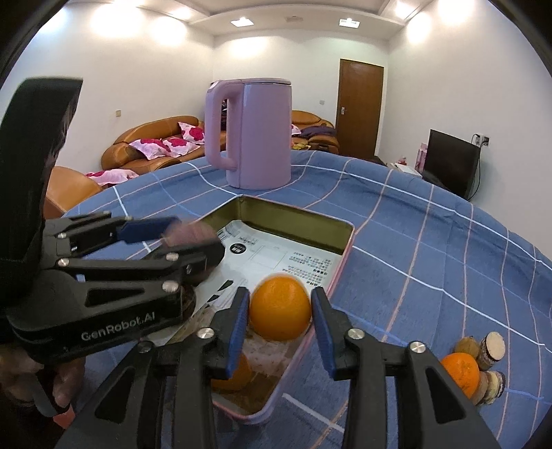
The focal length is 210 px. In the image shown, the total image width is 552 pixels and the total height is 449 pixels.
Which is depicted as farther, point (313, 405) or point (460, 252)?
point (460, 252)

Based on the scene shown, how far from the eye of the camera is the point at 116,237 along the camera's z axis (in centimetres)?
12.3

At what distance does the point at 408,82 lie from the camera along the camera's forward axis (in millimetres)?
2009

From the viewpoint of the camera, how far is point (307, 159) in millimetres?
455

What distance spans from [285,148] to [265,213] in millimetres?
192

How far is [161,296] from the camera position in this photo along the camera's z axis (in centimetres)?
7.2

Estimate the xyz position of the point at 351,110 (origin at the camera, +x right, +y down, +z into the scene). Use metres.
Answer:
(1.429, -2.498, 3.455)

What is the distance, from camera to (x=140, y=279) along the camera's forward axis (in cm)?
8.5

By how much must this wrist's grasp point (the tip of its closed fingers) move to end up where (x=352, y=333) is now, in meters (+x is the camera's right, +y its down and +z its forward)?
(0.028, 0.001, -0.056)

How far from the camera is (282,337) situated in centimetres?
10.3

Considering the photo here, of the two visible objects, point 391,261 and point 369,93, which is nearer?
point 391,261

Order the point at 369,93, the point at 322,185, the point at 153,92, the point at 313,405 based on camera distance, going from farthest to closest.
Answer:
1. the point at 369,93
2. the point at 153,92
3. the point at 322,185
4. the point at 313,405

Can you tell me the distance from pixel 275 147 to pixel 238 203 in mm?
169

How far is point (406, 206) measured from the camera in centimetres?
31.8

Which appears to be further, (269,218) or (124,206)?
(124,206)

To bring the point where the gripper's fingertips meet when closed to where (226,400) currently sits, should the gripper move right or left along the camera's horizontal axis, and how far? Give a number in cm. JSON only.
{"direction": "left", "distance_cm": 3.6}

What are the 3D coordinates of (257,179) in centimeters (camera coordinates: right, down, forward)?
(-4.0, -11.1, 39.0)

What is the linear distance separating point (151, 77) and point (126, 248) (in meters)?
3.36

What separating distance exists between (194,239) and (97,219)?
0.274 ft

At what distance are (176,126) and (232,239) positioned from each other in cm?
316.7

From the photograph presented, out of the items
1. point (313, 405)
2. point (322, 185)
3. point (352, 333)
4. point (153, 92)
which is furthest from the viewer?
point (153, 92)

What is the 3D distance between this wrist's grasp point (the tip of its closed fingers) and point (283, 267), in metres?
0.10

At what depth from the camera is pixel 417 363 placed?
2.02 inches

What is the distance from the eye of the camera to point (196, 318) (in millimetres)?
166

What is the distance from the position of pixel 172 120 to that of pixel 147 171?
141.8 cm

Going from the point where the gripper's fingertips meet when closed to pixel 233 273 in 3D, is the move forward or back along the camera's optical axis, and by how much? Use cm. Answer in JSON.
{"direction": "forward", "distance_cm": 8.5}

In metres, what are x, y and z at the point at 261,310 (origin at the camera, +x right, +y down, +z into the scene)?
(-0.009, 0.037, 0.104)
